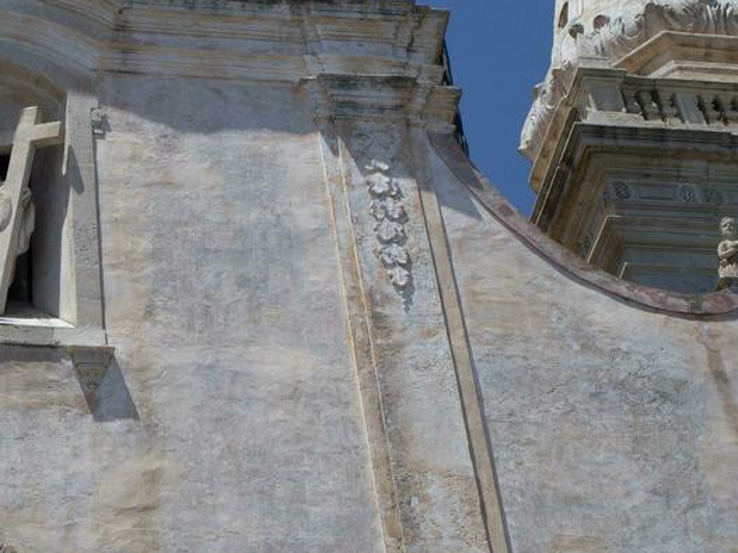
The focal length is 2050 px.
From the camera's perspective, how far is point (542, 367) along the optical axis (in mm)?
12257

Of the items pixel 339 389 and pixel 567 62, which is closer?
pixel 339 389

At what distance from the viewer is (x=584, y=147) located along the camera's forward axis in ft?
60.6

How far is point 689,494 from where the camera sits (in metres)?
11.8

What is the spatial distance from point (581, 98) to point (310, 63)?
6.24m

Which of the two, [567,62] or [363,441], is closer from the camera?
[363,441]

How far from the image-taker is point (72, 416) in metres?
11.3

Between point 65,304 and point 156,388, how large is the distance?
3.15 feet

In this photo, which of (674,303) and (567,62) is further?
(567,62)

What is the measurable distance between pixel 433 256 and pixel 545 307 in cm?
74

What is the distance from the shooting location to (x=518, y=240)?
12986 mm

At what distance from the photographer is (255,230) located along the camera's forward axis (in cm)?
1255

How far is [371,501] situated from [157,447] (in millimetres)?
1222

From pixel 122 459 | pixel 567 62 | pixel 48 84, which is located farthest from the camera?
pixel 567 62

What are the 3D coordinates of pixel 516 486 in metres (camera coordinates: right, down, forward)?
(0.82, 1.18, 11.63)

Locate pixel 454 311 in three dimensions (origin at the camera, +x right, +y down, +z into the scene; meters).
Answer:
(0.51, 0.21, 12.40)

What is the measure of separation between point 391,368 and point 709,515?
196 centimetres

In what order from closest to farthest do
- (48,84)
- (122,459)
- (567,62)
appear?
(122,459) < (48,84) < (567,62)

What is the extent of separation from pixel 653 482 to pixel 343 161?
2890mm

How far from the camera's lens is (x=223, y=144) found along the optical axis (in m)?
13.0

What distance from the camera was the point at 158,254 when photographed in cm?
1228

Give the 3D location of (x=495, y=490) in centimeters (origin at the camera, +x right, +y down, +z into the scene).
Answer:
(70, 120, 1156)

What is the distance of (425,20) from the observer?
1388 centimetres
